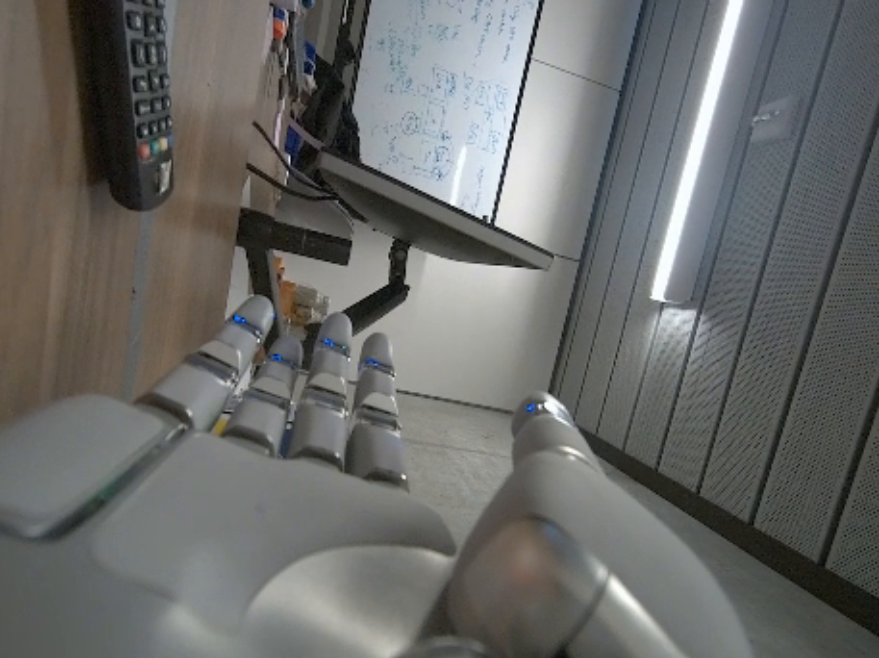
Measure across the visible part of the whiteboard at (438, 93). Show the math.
Real size ≈ 73.5 cm
Edge pixels: (357, 76), (513, 109)
Size in pixels = sqrt((513 - 357)^2 + (109 - 76)^2) = 159 px
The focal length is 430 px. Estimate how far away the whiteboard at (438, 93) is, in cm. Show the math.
Depth = focal length * real size / size in pixels = 430 * 73.5 / 159 = 198.8 cm
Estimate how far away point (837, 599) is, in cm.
112.3
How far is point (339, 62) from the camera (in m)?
1.77
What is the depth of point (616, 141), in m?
2.27
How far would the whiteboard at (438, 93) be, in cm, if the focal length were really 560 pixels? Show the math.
Depth = focal length * real size / size in pixels = 560 * 73.5 / 159 = 258.9 cm
